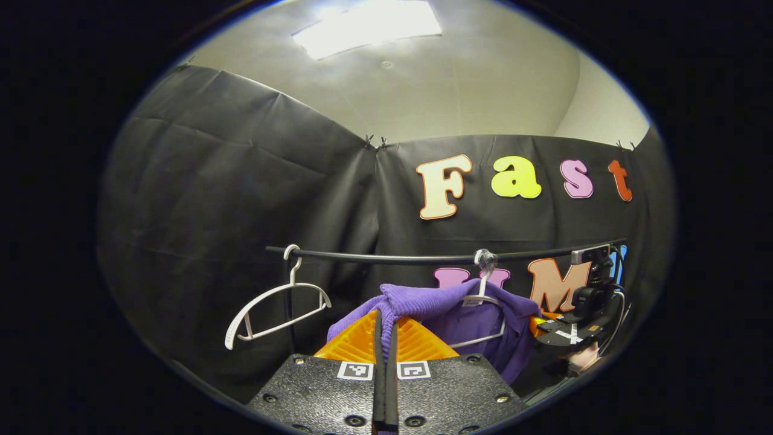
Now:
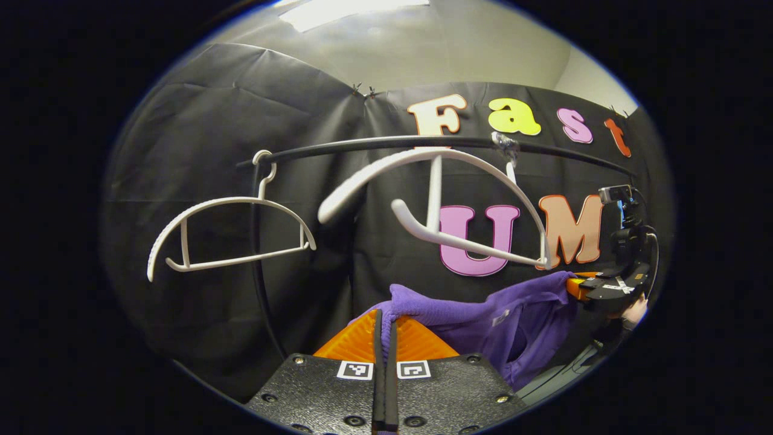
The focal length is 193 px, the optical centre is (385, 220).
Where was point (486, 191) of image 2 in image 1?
hidden
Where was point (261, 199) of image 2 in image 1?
[292, 284]
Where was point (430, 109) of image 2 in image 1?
[437, 170]
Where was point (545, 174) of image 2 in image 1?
[538, 239]
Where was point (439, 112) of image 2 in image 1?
[446, 175]
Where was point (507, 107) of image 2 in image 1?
[511, 167]
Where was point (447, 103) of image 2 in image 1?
[453, 164]
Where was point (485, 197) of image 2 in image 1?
hidden
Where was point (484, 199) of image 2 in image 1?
hidden
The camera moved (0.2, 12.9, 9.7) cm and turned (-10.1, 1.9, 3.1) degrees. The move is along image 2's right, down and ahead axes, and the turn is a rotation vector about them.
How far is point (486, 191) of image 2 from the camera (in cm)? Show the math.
In image 1: hidden, so can't triangulate
Estimated depth ≈ 61.0 cm
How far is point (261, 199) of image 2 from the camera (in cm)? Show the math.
In image 1: (292, 284)
Lens distortion: too large to triangulate
Estimated depth ≈ 24.6 cm
